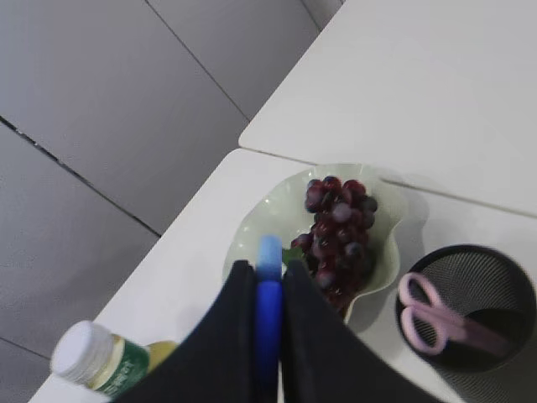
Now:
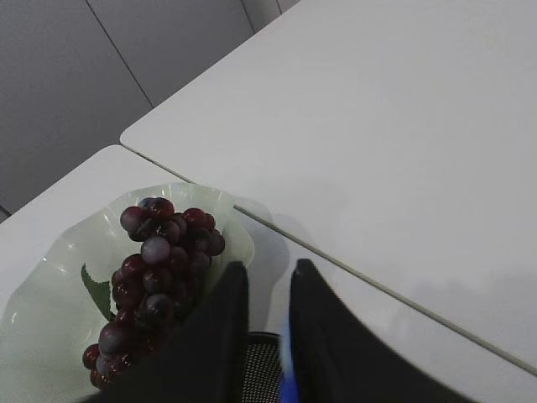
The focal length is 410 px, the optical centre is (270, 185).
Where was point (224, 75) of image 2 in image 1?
[312, 68]
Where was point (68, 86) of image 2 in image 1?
[172, 108]
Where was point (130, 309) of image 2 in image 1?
[331, 258]
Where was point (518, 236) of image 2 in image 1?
out of view
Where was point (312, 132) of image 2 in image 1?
[415, 100]
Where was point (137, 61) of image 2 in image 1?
[220, 73]
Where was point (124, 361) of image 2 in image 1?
[338, 293]
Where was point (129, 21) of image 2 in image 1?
[208, 39]
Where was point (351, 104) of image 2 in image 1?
[446, 67]
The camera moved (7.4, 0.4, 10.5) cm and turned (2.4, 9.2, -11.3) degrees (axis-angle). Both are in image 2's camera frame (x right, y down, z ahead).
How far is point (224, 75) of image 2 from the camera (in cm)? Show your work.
In image 1: (312, 68)
Lens distortion: small
Without the rotation = (312, 68) rotated by (-2.4, -9.2, 11.3) degrees = (266, 91)
Shift in x = 266 - 224 = 42 px
Pixels from centre = 266 - 270 = -4 px
Depth = (focal length * move right - pixels from centre * move ahead) / shift = (410 * 7.4 - (-4) * 10.5) / 42 = (3034 - (-42)) / 42 = 3076 / 42 = 73.2 cm
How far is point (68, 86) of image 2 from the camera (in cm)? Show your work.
In image 1: (172, 108)
Lens distortion: small
Without the rotation = (172, 108) rotated by (-2.4, -9.2, 11.3) degrees = (117, 97)
Shift in x = 117 - 68 = 49 px
Pixels from centre = 117 - 270 = -153 px
Depth = (focal length * move right - pixels from centre * move ahead) / shift = (410 * 7.4 - (-153) * 10.5) / 49 = (3034 - (-1606.5)) / 49 = 4640.5 / 49 = 94.7 cm
